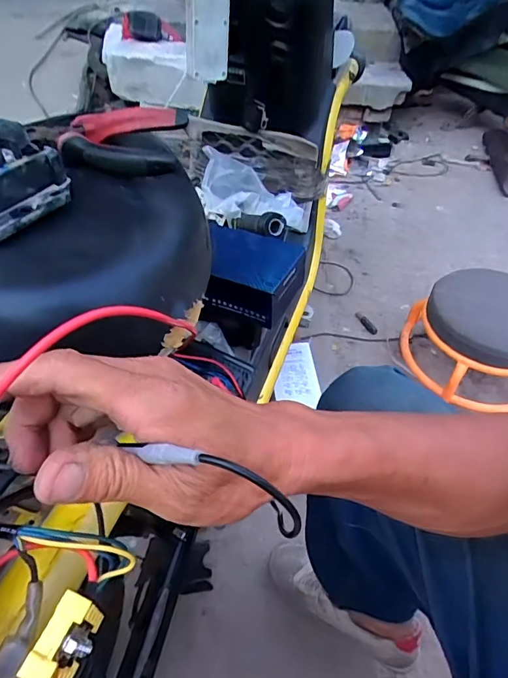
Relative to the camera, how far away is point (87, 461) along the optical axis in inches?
7.34

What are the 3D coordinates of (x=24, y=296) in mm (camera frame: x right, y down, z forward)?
(-121, -23, 240)

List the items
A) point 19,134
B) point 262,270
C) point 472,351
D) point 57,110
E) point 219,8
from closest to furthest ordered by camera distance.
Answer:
point 19,134, point 262,270, point 219,8, point 472,351, point 57,110

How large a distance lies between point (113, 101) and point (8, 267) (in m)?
1.60

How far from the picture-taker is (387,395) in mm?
415

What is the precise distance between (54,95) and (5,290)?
156.6cm

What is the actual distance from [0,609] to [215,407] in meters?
0.18

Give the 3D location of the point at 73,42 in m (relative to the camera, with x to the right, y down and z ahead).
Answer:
(-0.615, -1.009, 1.548)

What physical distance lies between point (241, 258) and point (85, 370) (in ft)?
1.31

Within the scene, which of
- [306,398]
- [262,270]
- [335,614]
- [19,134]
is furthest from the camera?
[306,398]

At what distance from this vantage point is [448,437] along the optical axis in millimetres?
308

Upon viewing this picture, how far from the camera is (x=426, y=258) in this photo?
1.38 metres

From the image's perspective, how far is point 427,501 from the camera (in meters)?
0.31

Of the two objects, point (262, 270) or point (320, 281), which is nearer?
point (262, 270)

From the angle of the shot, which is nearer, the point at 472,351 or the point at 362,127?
the point at 472,351

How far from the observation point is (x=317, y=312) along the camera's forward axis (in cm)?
121.5

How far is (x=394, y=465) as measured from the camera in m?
0.28

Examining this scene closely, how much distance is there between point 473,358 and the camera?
0.91 metres

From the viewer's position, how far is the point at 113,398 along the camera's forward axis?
19.8cm

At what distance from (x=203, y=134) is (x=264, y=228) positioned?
0.742 feet

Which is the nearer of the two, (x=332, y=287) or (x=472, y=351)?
(x=472, y=351)

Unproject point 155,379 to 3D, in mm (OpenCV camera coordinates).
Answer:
(-45, 18, 208)

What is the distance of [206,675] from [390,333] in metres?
0.85
